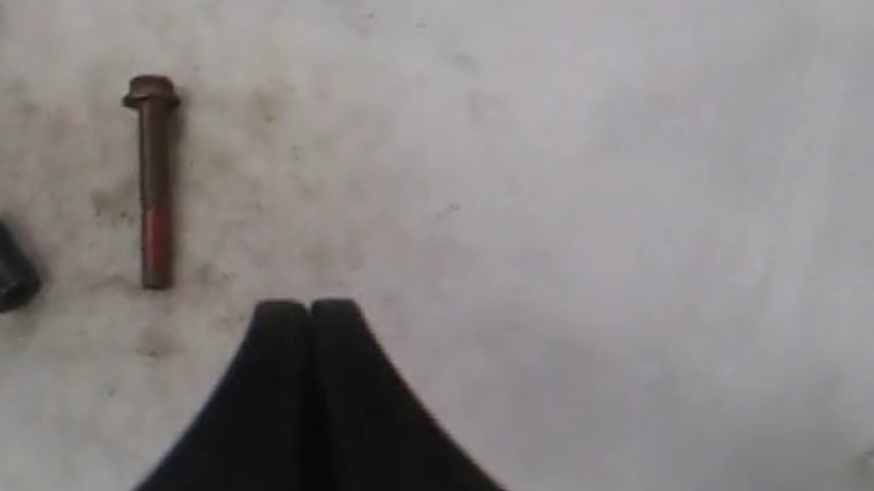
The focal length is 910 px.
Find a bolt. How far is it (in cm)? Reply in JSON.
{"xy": [150, 95], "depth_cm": 32.0}
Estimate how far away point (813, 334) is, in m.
0.269
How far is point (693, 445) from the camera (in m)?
0.264
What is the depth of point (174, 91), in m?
0.332
